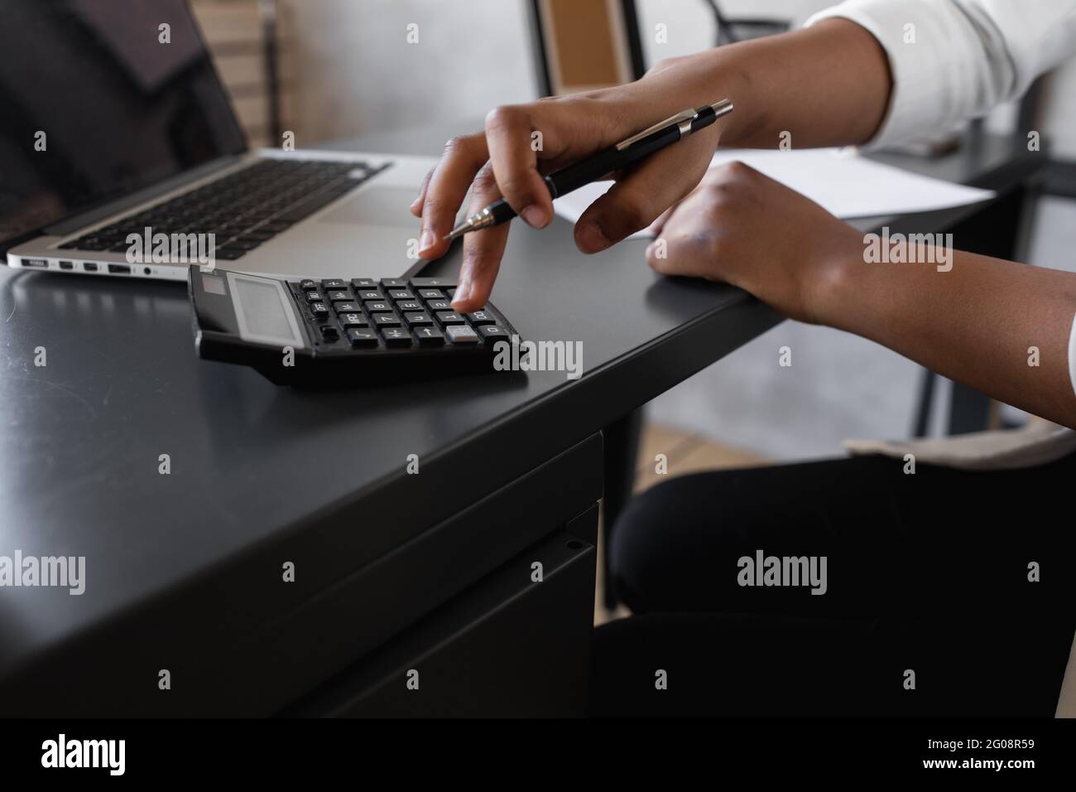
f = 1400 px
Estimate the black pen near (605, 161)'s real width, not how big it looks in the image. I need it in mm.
About 10 mm.
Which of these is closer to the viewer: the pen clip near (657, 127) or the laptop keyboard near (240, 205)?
The pen clip.
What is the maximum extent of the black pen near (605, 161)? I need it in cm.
About 14.0 cm.
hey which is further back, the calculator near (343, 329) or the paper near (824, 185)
The paper.
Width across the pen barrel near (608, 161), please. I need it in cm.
About 1.0 cm.
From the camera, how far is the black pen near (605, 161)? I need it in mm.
About 615 mm.
